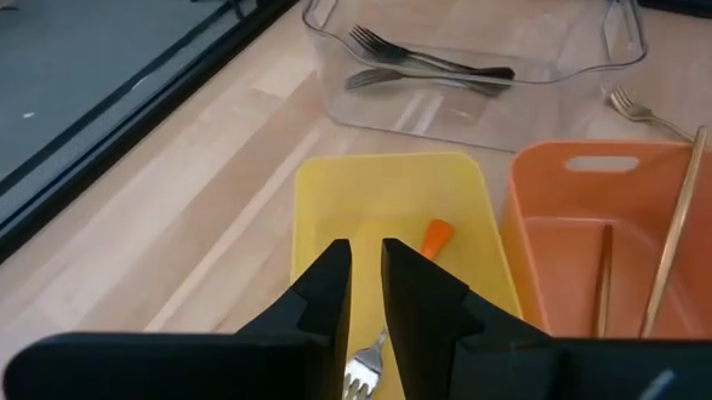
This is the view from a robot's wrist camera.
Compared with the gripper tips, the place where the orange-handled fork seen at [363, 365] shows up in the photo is lower.
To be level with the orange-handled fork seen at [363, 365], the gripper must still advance 9.3 centimeters.
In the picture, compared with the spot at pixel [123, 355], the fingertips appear higher.
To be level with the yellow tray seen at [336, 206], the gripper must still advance 19.2 centimeters.
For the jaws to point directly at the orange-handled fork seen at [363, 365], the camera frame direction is down.
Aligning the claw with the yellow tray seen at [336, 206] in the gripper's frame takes 0.4 centimeters left and 6.7 centimeters down.
